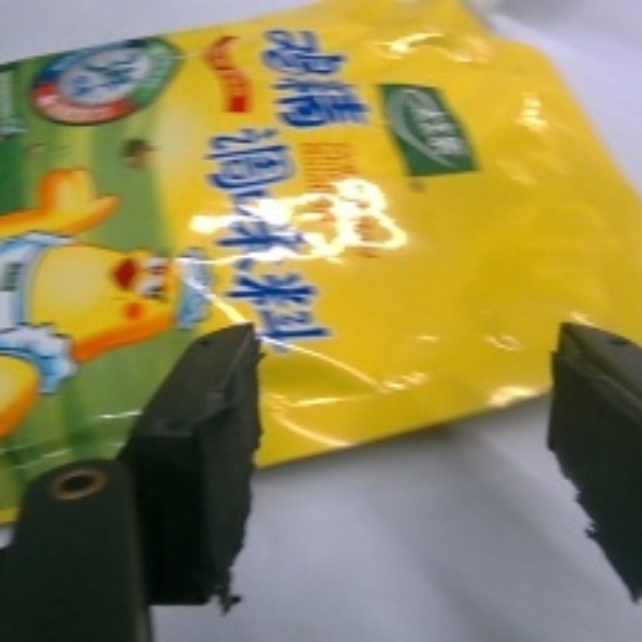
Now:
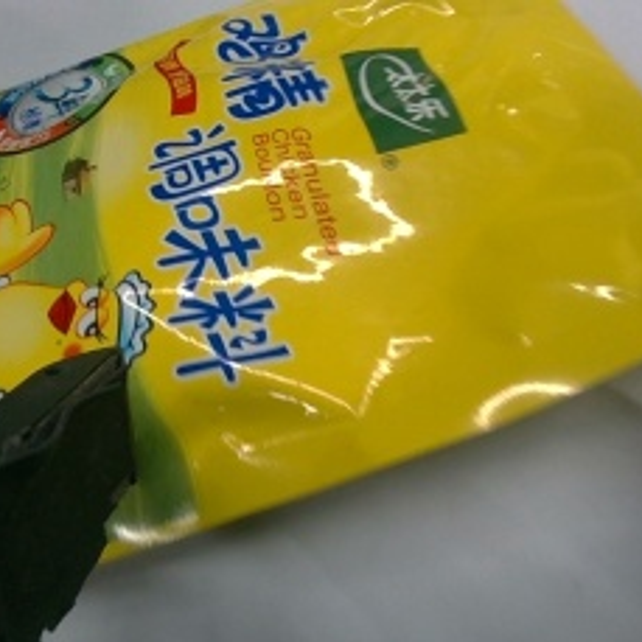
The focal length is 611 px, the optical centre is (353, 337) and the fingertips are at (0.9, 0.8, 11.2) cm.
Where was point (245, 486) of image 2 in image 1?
[289, 437]
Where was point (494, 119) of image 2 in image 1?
[501, 163]
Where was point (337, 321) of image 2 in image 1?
[368, 312]
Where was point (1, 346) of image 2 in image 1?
[65, 297]
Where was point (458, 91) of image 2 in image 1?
[474, 134]
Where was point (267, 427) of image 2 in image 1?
[306, 392]
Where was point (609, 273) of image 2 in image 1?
[582, 302]
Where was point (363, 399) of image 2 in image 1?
[386, 378]
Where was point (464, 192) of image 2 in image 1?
[474, 220]
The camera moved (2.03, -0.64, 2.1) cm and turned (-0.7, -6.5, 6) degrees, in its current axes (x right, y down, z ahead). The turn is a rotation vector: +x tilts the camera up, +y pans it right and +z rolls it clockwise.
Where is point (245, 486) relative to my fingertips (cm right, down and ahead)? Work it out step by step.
Same point in image 1: (289, 437)
Lens distortion: small
With the camera's turn undone = (289, 437) rotated by (0.7, 6.5, -6) degrees = (369, 431)
Shift in x = 369 − 245 = 124 px
Pixels from centre = 369 − 353 = 16 px
Depth = (focal length × move right − pixels from centre × move ahead) ÷ shift = (611 × 2.03 − 16 × 2.1) ÷ 124 = (1240.33 − 33.6) ÷ 124 = 1206.73 ÷ 124 = 9.7 cm
Right of the camera = (x − centre x) × depth ÷ focal length = (245 − 353) × 9.7 ÷ 611 = -1.7 cm
Down from the camera = (y − centre y) × depth ÷ focal length = (486 − 337) × 9.7 ÷ 611 = 2.4 cm
From the fingertips = (right, down, depth) − fingertips = (-1.7, 2.4, 9.7) − (0.9, 0.8, 11.2) = (-2.6, 1.6, -1.5) cm
Would the fingertips close on that exact spot? maybe
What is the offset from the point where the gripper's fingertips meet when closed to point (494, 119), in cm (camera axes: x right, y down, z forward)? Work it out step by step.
Same point in image 1: (501, 163)
Lens distortion: small
With the camera's turn undone = (501, 163) rotated by (0.7, 6.5, -6) degrees = (557, 130)
Shift in x = 557 − 494 = 63 px
Pixels from centre = 557 − 353 = 204 px
Depth = (focal length × move right − pixels from centre × move ahead) ÷ shift = (611 × 2.03 − 204 × 2.1) ÷ 63 = (1240.33 − 428.4) ÷ 63 = 811.93 ÷ 63 = 12.9 cm
Right of the camera = (x − centre x) × depth ÷ focal length = (494 − 353) × 12.9 ÷ 611 = 3.0 cm
Down from the camera = (y − centre y) × depth ÷ focal length = (119 − 337) × 12.9 ÷ 611 = -4.6 cm
From the fingertips = (right, down, depth) − fingertips = (3.0, -4.6, 12.9) − (0.9, 0.8, 11.2) = (2.1, -5.4, 1.7) cm
Would the fingertips close on that exact spot? no
